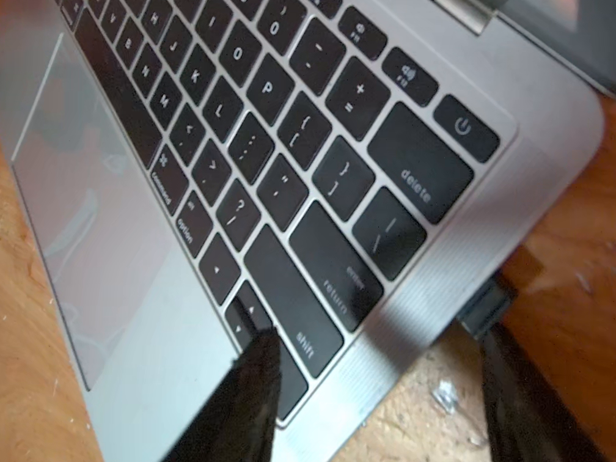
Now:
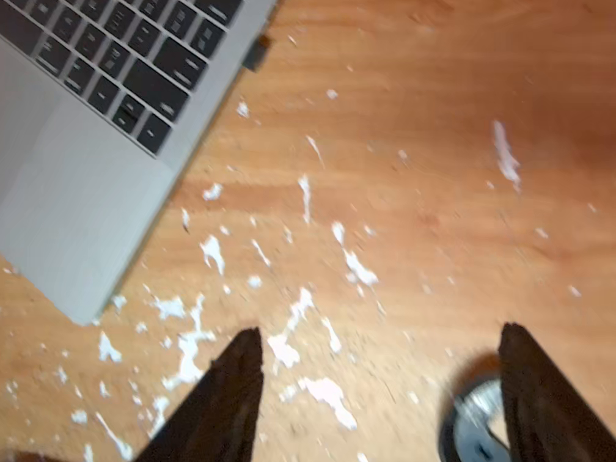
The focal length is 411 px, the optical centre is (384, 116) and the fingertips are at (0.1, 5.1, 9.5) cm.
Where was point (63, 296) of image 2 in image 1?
out of view
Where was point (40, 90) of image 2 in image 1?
[152, 223]
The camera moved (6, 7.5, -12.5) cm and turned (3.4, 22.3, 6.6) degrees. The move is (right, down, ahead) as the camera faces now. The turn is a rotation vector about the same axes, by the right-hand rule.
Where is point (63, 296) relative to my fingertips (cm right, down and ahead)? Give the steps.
Match in image 1: out of view, so can't triangulate
Estimated depth ~ 22.2 cm
Right of the camera ~ -17.4 cm
Down from the camera ~ 9.1 cm
Offset = (right, down, depth) - fingertips = (-17.4, 9.1, 22.2) - (0.1, 5.1, 9.5) = (-17.5, 4.0, 12.7) cm
Is that point where the fingertips would close? no
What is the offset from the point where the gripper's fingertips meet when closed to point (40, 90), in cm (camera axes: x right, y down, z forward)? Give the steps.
Match in image 1: (152, 223)
Lens distortion: small
Without the rotation = (152, 223) rotated by (-3.4, -22.3, -6.6) degrees = (-123, 348)
Shift in y = 348 - 90 = 258 px
Pixels from centre = 348 - 116 = 232 px
Depth = (focal length * move down - pixels from centre * move ahead) / shift = (411 * 7.5 - 232 * (-12.5)) / 258 = (3082.5 - (-2900)) / 258 = 5982.5 / 258 = 23.2 cm
Right of the camera = (x - centre x) * depth / focal length = (40 - 384) * 23.2 / 411 = -19.4 cm
Down from the camera = (y - centre y) * depth / focal length = (90 - 116) * 23.2 / 411 = -1.5 cm
Offset = (right, down, depth) - fingertips = (-19.4, -1.5, 23.2) - (0.1, 5.1, 9.5) = (-19.5, -6.6, 13.7) cm
Is that point where the fingertips would close? no
